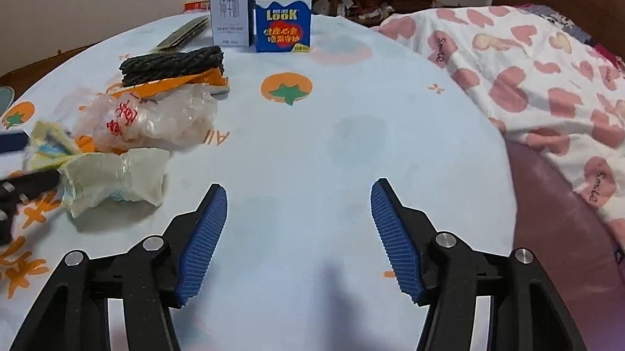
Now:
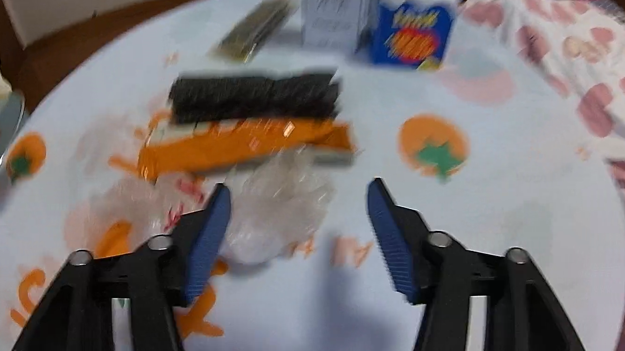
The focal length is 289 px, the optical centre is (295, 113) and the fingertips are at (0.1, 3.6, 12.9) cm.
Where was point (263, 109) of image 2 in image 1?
[175, 72]
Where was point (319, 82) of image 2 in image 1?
[208, 50]
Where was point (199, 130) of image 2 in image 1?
[137, 85]
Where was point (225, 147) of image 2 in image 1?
[151, 89]
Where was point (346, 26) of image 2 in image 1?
[239, 28]
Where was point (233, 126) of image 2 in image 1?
[157, 81]
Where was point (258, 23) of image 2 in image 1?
[183, 31]
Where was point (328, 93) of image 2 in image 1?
[213, 55]
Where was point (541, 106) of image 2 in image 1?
[397, 64]
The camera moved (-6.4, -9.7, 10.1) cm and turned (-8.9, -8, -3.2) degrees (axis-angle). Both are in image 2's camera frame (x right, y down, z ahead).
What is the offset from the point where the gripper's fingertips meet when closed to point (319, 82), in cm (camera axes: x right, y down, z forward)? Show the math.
Match in image 1: (208, 50)
Lens distortion: small
Corrected for the turn = (208, 50) rotated by (8.9, 8, 3.2) degrees = (252, 0)
Parallax in y = 0 - 82 = -82 px
Pixels from centre = 0 - 113 = -113 px
Depth = (focal length * move down - pixels from centre * move ahead) / parallax = (289 * (-9.7) - (-113) * 10.1) / (-82) = (-2803.3 - (-1141.3)) / (-82) = -1662 / (-82) = 20.3 cm
Right of the camera = (x - centre x) * depth / focal length = (319 - 295) * 20.3 / 289 = 1.7 cm
Down from the camera = (y - centre y) * depth / focal length = (82 - 113) * 20.3 / 289 = -2.2 cm
Offset = (right, down, depth) - fingertips = (1.7, -2.2, 20.3) - (0.1, 3.6, 12.9) = (1.6, -5.8, 7.4) cm
Between the fingers? no
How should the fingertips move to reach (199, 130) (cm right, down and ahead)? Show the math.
Match in image 1: (137, 85)
Lens distortion: too large to triangulate
Estimated depth ~ 19.5 cm
Right of the camera ~ -6.8 cm
Down from the camera ~ 1.2 cm
Offset = (right, down, depth) - fingertips = (-6.8, 1.2, 19.5) - (0.1, 3.6, 12.9) = (-6.9, -2.4, 6.6) cm
Between the fingers? no
